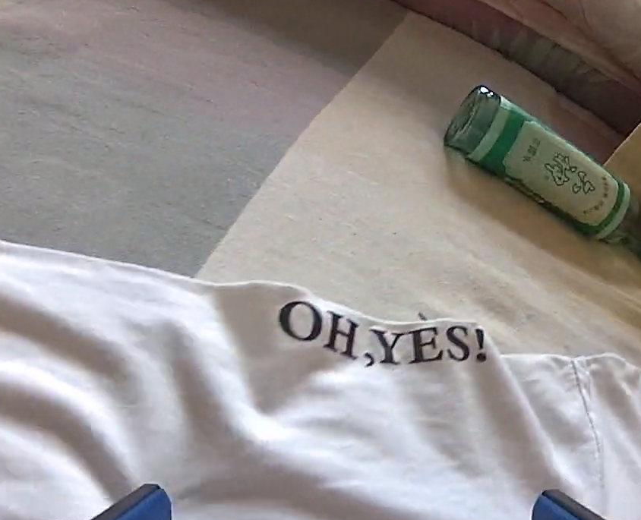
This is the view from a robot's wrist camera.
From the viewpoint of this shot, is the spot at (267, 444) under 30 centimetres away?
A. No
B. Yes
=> B.
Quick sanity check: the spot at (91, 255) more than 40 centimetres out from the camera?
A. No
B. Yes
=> A.
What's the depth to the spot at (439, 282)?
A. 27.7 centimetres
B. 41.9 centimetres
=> A.
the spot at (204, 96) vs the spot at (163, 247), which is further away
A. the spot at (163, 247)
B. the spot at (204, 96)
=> B.
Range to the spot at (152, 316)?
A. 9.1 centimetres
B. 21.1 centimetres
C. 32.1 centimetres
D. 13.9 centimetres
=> B.
